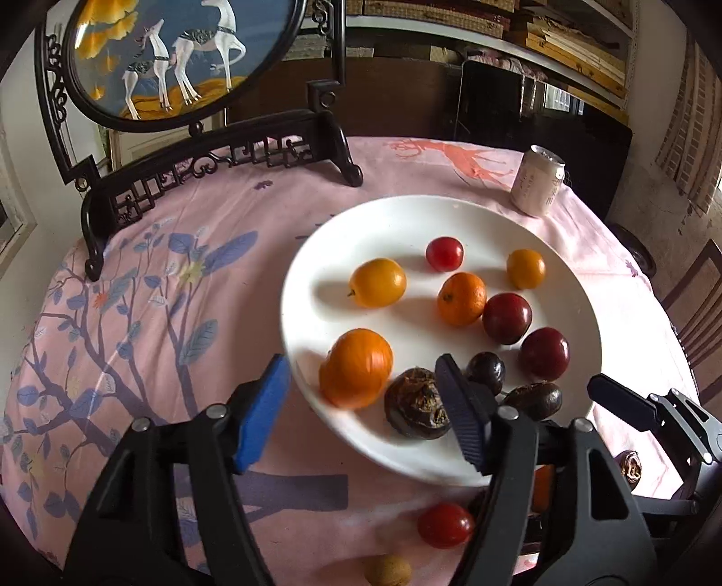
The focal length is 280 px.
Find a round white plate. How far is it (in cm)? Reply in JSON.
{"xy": [397, 228], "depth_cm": 25.8}
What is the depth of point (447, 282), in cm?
19.4
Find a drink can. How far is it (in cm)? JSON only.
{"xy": [540, 176], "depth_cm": 28.2}
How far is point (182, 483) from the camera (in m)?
0.12
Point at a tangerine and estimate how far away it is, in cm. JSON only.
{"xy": [354, 373], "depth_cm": 13.0}
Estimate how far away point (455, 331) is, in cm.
19.9
